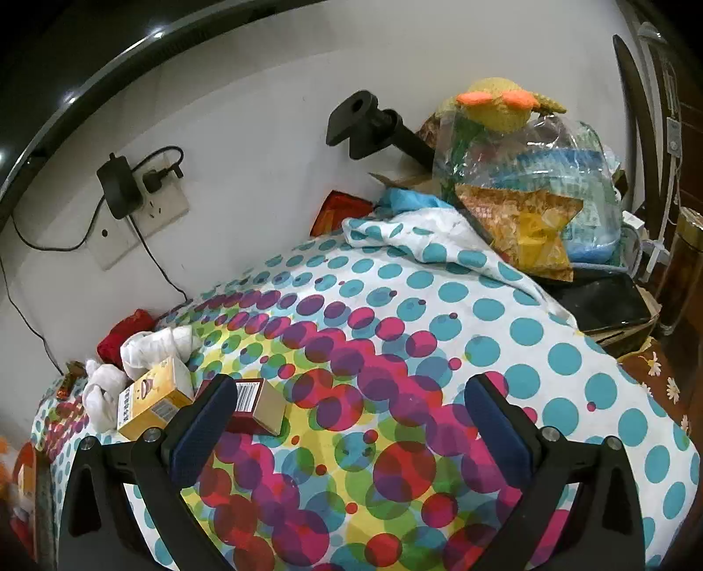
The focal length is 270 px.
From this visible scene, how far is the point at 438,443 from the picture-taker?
125 mm

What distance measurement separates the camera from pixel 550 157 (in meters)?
0.224

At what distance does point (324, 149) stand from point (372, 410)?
1.020 feet

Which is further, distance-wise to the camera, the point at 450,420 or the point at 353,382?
the point at 353,382

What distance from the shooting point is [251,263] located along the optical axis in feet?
1.180

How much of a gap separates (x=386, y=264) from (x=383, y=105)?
236 millimetres

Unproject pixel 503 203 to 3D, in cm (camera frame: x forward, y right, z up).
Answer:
(19.8, 13.2, 8.3)

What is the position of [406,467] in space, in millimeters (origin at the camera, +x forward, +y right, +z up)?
(120, 29, -89)

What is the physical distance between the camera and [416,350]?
178 mm

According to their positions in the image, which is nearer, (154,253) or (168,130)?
(168,130)

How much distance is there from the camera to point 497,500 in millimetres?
89

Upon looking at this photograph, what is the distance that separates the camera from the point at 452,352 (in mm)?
167

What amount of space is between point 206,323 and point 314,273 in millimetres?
143

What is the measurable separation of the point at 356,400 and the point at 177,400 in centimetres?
15.0

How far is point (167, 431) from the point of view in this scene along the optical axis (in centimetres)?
6.5

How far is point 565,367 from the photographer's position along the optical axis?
0.125m

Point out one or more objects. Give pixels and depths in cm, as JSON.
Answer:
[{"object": "dark red box", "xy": [259, 406], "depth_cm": 14.6}, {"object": "yellow knitted toy", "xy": [505, 106], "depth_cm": 20.7}, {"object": "yellow box", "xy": [154, 400], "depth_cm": 17.0}, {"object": "red cloth", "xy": [125, 332], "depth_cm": 26.8}, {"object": "bedspread", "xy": [396, 461], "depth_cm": 12.4}]

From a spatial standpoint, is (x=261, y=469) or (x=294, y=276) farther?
(x=294, y=276)
